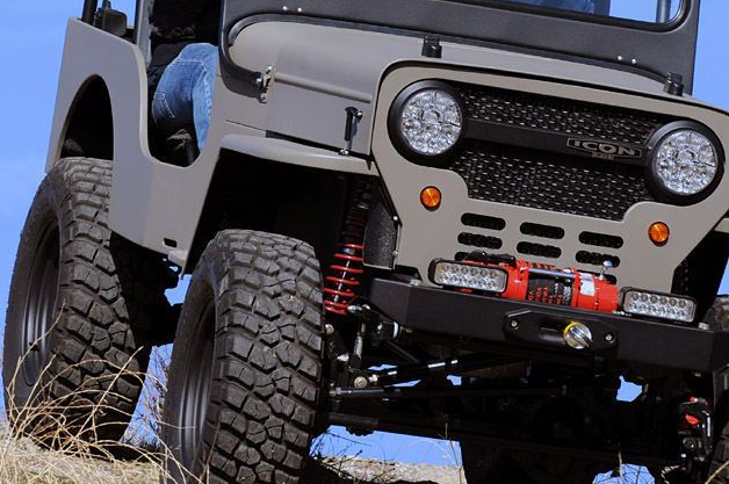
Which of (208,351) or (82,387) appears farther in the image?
(82,387)

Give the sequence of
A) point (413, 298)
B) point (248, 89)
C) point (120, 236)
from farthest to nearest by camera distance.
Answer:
point (120, 236) > point (248, 89) > point (413, 298)

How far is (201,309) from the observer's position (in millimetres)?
13879

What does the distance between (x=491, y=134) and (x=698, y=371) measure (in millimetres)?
1138

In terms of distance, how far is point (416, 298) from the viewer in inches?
485

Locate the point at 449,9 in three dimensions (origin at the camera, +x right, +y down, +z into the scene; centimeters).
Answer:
(35, -96, 1542)

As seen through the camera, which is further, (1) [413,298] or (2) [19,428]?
(2) [19,428]

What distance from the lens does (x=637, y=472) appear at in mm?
16070

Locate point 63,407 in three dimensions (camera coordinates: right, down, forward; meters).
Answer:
(-1.40, 0.77, 17.32)

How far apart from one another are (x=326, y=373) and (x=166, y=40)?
4.63 metres

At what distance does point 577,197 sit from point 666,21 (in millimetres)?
3024

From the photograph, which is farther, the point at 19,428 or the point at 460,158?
the point at 19,428

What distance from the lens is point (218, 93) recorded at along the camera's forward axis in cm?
1487

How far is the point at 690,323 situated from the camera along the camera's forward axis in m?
13.2

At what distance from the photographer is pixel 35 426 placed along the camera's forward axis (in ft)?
57.8

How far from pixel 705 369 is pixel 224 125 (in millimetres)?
2742

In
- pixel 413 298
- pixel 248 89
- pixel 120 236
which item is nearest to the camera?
pixel 413 298

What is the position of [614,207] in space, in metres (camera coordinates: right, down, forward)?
(0.89, -0.12, 13.21)

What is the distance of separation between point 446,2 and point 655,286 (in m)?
2.51

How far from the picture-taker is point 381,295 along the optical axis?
12676 mm

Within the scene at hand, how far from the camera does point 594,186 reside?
13164mm

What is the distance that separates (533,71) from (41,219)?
19.4 feet

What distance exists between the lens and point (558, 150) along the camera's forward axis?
511 inches
